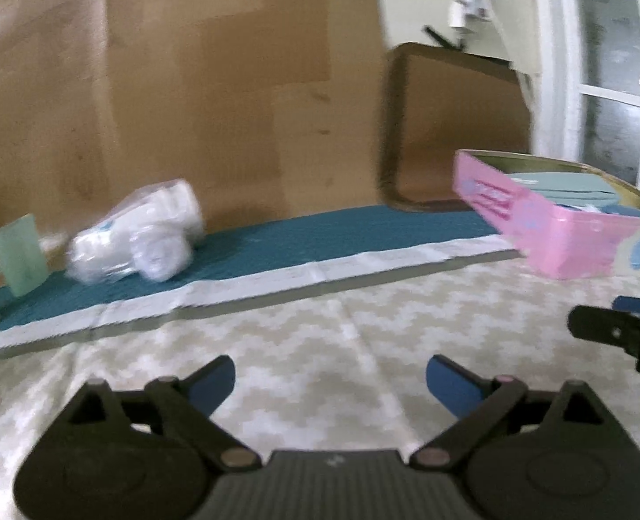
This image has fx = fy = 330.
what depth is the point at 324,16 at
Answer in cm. 38.4 cm
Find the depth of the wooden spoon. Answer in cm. No wooden spoon in view
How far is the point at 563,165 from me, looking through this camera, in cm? 46.8 cm
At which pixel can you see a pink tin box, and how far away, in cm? 566,240, 23.2 cm
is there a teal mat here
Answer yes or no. Yes
